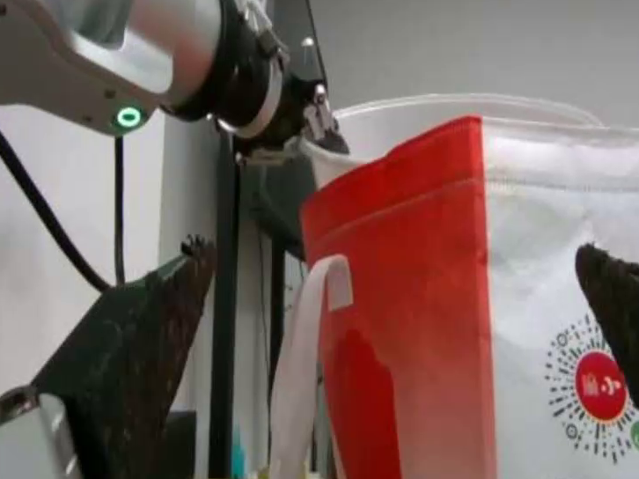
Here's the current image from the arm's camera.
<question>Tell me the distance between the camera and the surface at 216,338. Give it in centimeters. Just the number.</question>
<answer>97.6</answer>
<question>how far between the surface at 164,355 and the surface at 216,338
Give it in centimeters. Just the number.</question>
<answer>91.3</answer>
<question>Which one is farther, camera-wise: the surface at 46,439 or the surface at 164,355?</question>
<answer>surface at 164,355</answer>
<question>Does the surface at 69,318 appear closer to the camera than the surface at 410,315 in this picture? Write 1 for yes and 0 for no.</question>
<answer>0</answer>
